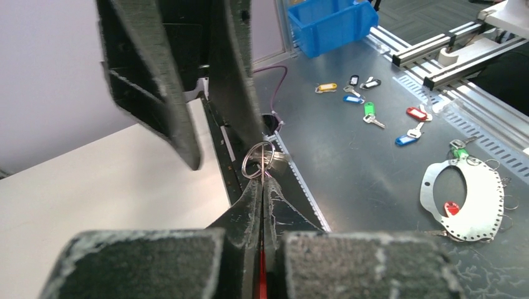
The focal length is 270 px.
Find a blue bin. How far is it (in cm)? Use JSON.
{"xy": [331, 23], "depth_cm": 76.0}
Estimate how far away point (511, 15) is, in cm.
63.4
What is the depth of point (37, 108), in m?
0.77
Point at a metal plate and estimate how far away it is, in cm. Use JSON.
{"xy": [473, 225], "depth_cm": 42.2}
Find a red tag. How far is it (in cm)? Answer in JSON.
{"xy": [413, 111], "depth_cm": 59.8}
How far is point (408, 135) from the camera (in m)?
0.56
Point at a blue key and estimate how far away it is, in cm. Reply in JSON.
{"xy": [405, 139], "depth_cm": 55.7}
